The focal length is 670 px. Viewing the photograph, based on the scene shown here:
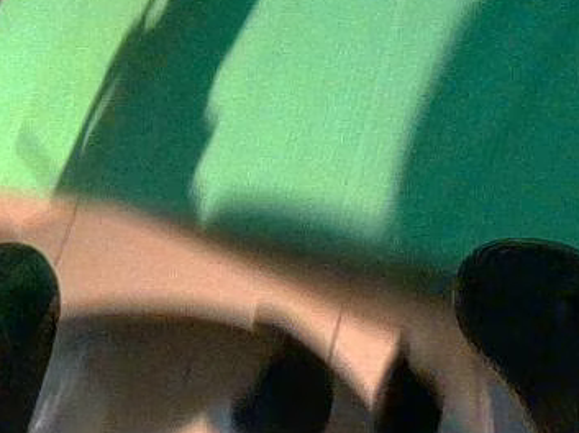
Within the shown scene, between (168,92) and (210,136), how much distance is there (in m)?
0.044

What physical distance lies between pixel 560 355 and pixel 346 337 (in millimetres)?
702

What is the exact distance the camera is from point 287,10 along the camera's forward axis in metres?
0.304

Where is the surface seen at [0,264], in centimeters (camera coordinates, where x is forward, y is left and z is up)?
(8.5, 3.9, -0.7)

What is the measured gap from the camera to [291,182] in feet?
0.884

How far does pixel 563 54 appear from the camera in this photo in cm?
22.9

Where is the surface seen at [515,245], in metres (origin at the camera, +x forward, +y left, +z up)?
(0.099, -0.032, -0.004)

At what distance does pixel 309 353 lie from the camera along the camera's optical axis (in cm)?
48.4

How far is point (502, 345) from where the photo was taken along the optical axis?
9.3 centimetres

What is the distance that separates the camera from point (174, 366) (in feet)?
1.188

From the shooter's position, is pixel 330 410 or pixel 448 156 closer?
pixel 448 156

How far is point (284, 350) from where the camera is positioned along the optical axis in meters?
0.465

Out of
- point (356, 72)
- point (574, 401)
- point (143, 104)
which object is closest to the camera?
point (574, 401)

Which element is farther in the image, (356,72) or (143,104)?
(143,104)

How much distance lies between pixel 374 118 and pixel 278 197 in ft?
0.160

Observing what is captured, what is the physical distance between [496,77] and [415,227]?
59 mm

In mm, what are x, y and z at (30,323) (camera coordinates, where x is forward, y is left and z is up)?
(85, 34, -14)

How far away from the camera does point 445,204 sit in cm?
23.3

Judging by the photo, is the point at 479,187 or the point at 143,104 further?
the point at 143,104

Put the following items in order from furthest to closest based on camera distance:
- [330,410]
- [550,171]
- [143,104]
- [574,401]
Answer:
[330,410]
[143,104]
[550,171]
[574,401]

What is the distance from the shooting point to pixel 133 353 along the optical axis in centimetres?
33.8

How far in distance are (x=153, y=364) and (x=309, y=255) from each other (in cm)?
13.6

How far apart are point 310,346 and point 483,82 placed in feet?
0.959
